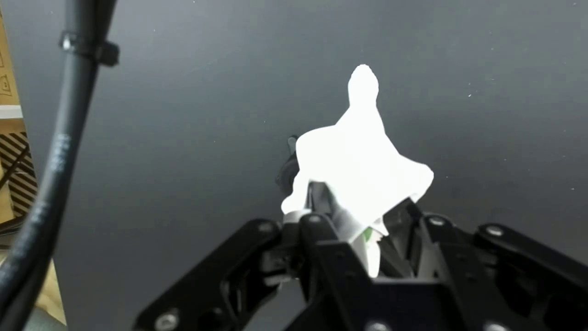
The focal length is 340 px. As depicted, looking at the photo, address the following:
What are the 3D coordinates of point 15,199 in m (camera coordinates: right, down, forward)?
(-1.129, 0.130, 1.357)

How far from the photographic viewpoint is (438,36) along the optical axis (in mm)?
373

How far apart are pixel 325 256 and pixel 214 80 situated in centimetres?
36.6

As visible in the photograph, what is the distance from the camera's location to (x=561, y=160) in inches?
15.06

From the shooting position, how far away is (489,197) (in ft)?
1.321

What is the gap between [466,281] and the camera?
87 mm

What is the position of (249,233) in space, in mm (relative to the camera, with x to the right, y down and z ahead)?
(-16, 23, 115)

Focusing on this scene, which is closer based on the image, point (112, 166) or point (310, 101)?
point (310, 101)

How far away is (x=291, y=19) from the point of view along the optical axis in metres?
0.391

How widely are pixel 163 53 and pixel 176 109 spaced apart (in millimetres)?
71

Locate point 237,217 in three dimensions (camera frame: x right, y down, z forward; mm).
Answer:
(-78, 68, 453)

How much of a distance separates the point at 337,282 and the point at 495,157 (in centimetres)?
38.0

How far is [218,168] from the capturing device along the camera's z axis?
0.442 meters

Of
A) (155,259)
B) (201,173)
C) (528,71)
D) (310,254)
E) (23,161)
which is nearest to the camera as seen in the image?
(310,254)

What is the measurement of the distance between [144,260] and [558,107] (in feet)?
1.837

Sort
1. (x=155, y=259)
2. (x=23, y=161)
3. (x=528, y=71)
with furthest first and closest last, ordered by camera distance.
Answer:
1. (x=23, y=161)
2. (x=155, y=259)
3. (x=528, y=71)

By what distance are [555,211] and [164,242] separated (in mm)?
500

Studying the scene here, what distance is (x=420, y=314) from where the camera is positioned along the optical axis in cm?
8.4

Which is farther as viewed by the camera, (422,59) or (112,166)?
(112,166)

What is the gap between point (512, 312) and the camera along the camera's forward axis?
0.075 meters

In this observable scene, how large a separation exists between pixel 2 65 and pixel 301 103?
4.578ft

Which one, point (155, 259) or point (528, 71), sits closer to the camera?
point (528, 71)

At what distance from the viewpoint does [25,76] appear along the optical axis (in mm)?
456
